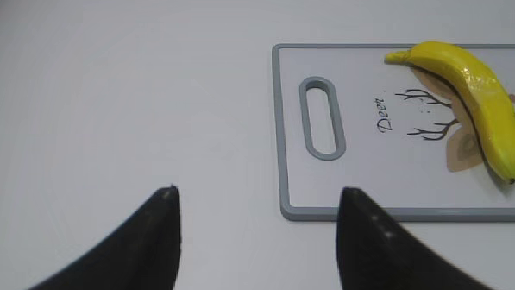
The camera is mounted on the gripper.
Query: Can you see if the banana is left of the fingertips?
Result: No
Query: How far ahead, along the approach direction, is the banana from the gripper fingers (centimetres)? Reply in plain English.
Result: The banana lies ahead of the gripper tips, along the gripper axis, by 28.2 centimetres.
